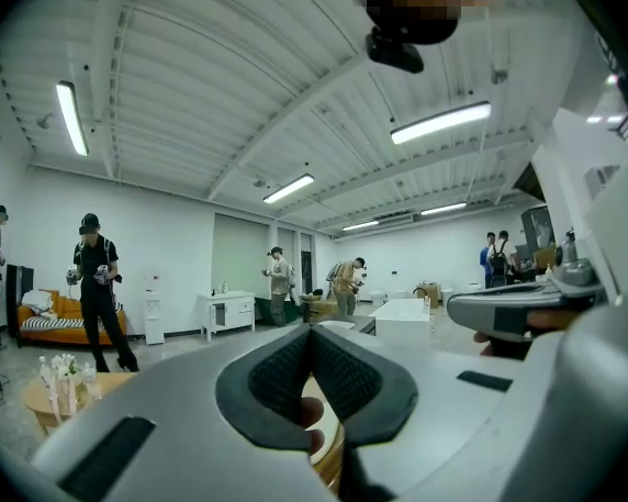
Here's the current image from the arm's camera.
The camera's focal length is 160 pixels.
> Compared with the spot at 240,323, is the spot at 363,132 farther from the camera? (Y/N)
N.
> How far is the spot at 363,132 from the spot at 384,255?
Approximately 4.13 m.
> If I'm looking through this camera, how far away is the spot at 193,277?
The depth is 2.71 m.
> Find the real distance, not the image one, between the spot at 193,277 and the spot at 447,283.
6.27 m or so.
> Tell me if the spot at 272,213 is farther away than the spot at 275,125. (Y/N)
Y.
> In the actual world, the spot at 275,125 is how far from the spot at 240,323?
Somewhere around 3.22 m.
